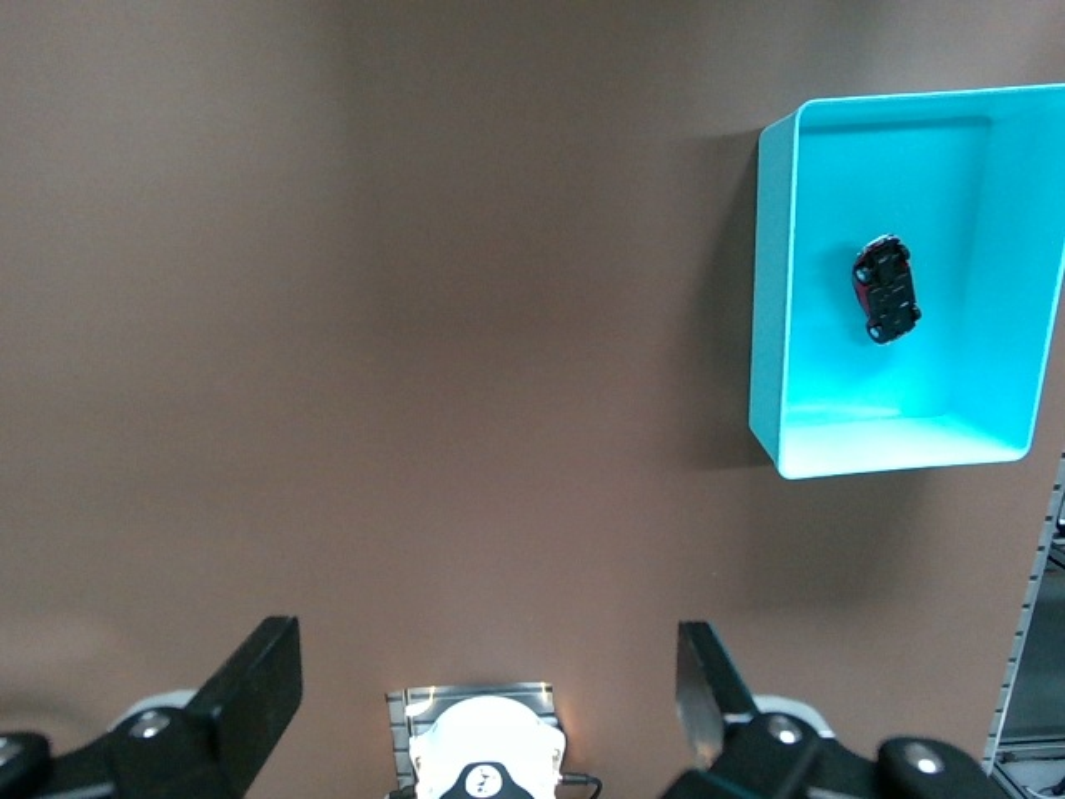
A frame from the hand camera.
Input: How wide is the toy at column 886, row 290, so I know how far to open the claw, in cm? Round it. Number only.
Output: 5
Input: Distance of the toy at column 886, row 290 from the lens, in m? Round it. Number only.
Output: 0.62
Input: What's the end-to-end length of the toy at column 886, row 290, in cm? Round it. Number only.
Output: 10
